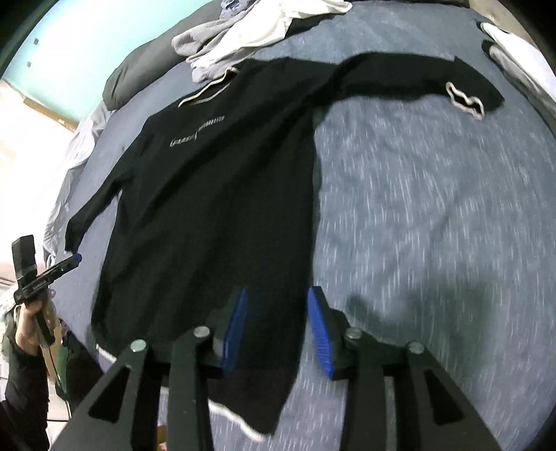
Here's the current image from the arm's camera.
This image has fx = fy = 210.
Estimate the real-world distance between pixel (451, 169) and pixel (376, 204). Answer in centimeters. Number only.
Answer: 9.3
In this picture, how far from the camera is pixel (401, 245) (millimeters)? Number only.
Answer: 153
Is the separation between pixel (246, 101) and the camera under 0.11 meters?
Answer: no
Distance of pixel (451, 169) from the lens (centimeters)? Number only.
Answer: 15.1
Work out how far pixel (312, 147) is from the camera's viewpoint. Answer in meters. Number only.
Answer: 0.212
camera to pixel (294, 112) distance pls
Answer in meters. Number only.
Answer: 0.232
